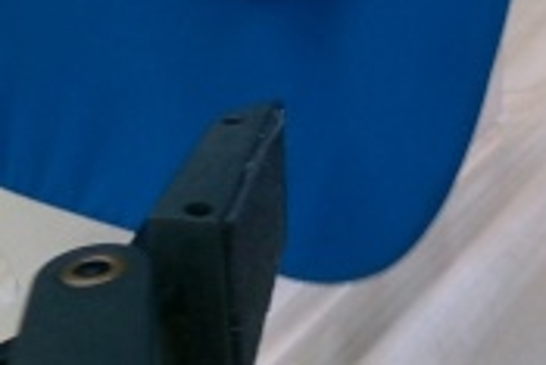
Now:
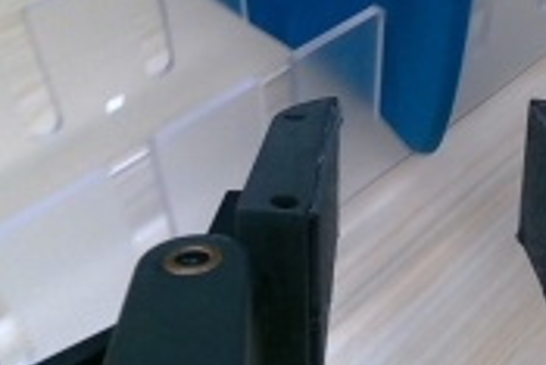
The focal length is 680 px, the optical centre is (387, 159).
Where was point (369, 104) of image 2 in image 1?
hidden
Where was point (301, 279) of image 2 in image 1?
on the gripper
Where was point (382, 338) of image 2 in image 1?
out of view
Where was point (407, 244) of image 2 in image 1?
out of view
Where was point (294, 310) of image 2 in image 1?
on the gripper
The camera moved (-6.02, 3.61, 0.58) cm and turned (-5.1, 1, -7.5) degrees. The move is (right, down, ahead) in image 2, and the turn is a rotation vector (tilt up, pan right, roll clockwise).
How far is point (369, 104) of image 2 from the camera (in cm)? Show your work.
Match in image 1: hidden, so can't triangulate
Depth ≈ 19.5 cm
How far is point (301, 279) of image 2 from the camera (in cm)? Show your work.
Match in image 1: it moves with the camera, so can't triangulate
Depth ≈ 8.2 cm
